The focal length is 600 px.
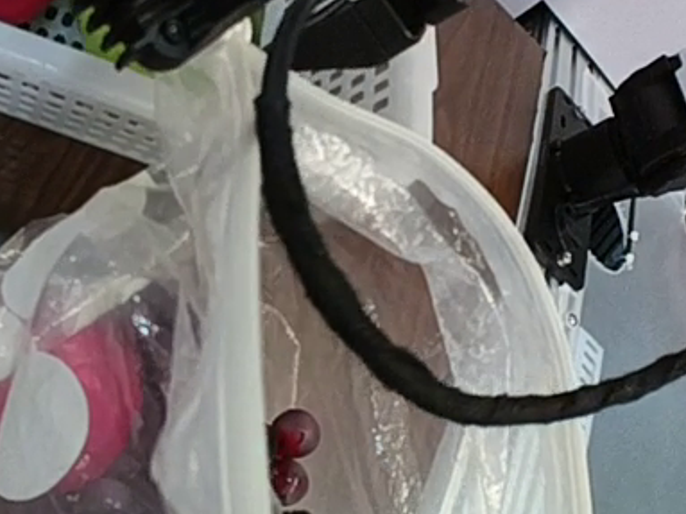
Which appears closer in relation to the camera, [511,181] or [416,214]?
[416,214]

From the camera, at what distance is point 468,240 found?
6.84 inches

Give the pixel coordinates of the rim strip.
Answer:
(222, 368)

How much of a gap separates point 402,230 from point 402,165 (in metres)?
0.020

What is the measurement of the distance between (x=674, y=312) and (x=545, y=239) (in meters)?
0.248

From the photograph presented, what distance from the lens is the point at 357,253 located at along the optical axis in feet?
1.105

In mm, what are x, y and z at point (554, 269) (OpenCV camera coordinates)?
(161, 11, 440)

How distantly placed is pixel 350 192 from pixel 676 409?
0.516m

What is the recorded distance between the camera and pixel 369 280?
1.105 feet

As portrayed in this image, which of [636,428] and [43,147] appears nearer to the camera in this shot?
[43,147]

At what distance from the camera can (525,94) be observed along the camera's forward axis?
1.672ft

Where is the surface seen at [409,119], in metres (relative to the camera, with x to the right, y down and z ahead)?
(0.027, -0.055, 0.236)

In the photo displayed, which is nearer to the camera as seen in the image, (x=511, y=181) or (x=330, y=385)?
(x=330, y=385)

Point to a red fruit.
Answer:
[110, 394]

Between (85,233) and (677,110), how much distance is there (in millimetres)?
389

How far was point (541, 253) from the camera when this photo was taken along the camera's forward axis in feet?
1.431

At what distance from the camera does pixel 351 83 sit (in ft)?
0.878

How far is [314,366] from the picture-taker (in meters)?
0.299

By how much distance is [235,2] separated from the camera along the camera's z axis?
3.98 inches
